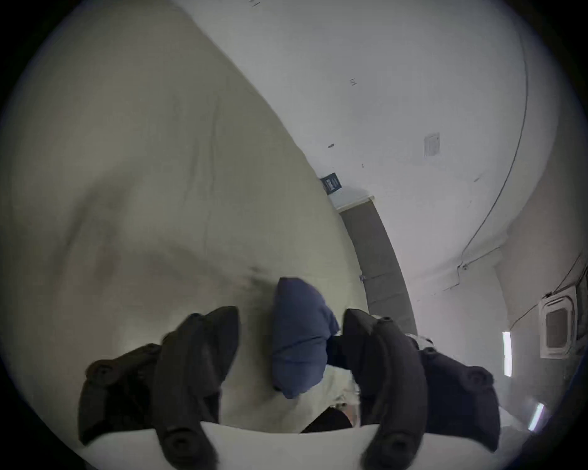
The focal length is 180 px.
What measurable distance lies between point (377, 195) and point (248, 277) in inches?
61.07

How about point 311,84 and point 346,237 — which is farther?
point 346,237

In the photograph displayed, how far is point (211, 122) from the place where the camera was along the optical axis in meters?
0.23

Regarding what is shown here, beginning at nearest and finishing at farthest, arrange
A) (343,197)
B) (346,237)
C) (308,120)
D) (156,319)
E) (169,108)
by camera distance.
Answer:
1. (156,319)
2. (169,108)
3. (308,120)
4. (346,237)
5. (343,197)

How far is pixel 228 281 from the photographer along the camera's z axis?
171mm

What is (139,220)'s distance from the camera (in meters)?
0.10

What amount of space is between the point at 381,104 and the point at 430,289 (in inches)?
181.77

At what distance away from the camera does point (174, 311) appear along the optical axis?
107 mm

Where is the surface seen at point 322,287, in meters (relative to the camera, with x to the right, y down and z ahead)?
(0.075, 0.137, 0.443)

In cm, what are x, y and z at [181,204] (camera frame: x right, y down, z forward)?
(-10.7, -3.0, 14.6)

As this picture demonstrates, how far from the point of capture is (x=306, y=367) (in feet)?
0.48

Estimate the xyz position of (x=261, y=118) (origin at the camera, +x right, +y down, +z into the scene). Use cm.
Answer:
(-10.5, -37.4, 48.5)

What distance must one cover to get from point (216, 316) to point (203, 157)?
19.3 centimetres

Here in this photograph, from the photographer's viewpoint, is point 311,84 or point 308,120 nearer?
point 311,84

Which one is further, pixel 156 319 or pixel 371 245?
pixel 371 245

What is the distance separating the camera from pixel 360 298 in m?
0.89

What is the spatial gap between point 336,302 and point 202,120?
57.3 cm

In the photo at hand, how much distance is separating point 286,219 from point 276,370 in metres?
0.28

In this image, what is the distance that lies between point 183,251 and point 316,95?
3.300 feet

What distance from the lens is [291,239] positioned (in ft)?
1.17

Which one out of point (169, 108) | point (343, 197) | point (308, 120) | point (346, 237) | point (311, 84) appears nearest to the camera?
point (169, 108)

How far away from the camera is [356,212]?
1383 millimetres

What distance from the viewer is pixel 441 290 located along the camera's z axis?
339.1 cm
